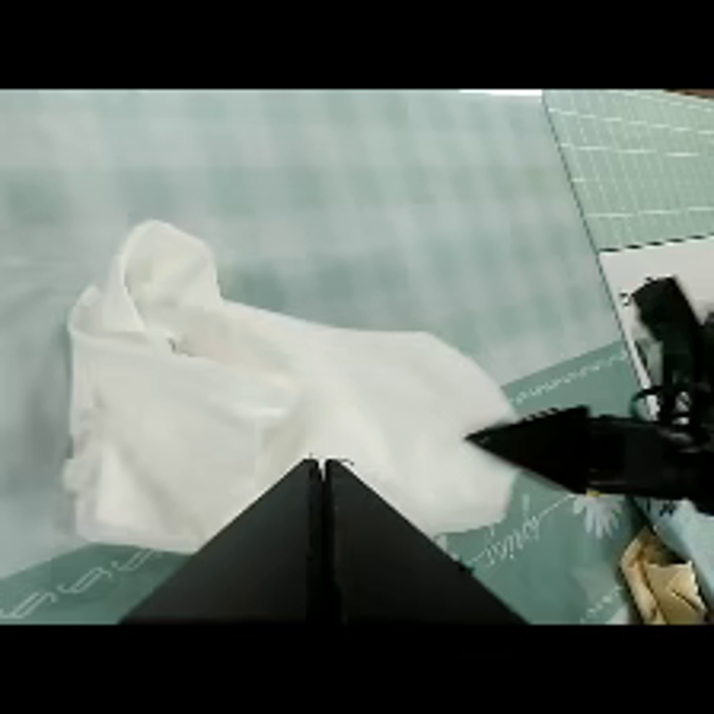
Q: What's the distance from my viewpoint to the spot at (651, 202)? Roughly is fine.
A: I'd estimate 116 cm.
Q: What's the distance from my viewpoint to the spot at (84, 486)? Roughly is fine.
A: I'd estimate 46 cm.
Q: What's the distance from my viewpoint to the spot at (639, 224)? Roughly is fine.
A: I'd estimate 111 cm.
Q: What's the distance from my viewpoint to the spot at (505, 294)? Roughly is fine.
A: I'd estimate 81 cm.
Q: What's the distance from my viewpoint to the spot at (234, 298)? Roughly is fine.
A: I'd estimate 57 cm.
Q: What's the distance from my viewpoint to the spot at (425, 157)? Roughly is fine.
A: I'd estimate 78 cm.
